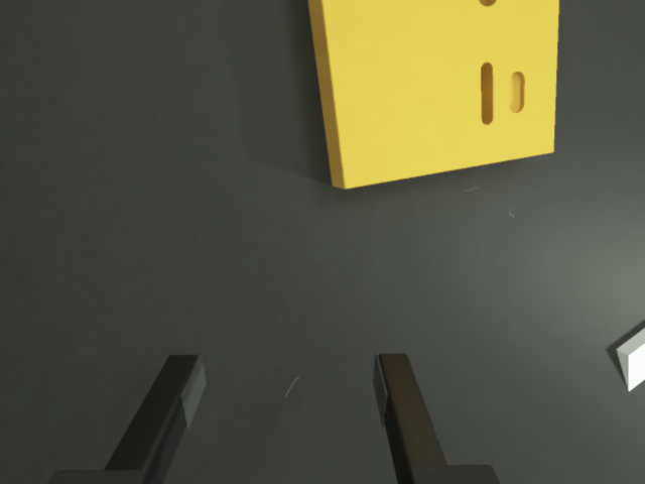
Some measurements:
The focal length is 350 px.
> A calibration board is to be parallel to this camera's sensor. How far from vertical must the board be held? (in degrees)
70
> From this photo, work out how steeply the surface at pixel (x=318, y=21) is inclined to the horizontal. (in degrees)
89
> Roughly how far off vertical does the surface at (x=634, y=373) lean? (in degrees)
79
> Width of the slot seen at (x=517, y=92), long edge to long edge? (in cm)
1.0
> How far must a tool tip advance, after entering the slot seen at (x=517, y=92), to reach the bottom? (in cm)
0.3
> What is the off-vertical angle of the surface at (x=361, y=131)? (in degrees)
90
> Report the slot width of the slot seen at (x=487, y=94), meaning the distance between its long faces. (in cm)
0.7
